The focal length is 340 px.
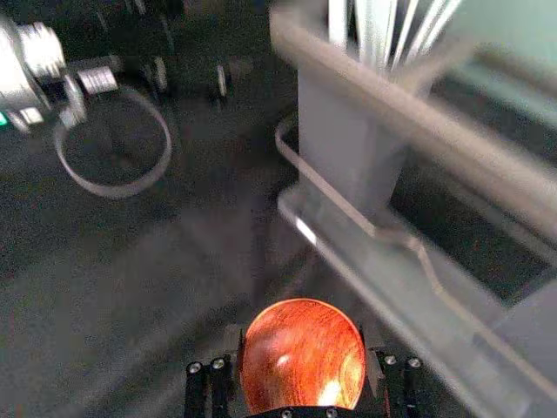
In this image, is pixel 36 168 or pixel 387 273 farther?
pixel 36 168

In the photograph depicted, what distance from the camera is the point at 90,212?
0.30 m

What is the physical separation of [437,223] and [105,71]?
0.900 ft

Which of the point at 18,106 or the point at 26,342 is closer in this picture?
the point at 18,106

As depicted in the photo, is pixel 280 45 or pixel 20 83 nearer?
pixel 280 45

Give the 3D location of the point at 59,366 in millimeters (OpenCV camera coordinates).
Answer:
(-153, 110, 238)

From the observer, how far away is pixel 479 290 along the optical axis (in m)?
0.24

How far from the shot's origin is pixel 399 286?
248 mm

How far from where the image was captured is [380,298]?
0.24 m

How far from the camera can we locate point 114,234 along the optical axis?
285 millimetres

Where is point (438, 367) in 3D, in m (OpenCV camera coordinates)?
(0.104, 0.103, 0.221)

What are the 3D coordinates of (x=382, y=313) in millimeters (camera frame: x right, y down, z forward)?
(73, 73, 240)

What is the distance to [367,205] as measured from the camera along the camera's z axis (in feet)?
0.79

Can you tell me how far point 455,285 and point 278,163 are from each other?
0.572 feet

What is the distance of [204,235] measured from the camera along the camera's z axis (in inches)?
10.99

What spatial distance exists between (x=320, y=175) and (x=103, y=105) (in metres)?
0.27

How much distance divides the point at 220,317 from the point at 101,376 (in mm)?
89

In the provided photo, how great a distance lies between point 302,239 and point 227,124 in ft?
0.48

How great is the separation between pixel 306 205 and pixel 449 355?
5.78 inches

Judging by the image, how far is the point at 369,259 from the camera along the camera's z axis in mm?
260

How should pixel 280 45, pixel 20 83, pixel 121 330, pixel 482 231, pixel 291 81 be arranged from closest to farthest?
pixel 280 45
pixel 20 83
pixel 121 330
pixel 482 231
pixel 291 81

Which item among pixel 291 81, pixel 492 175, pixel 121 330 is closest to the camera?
pixel 492 175

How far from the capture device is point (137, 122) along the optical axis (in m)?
0.35
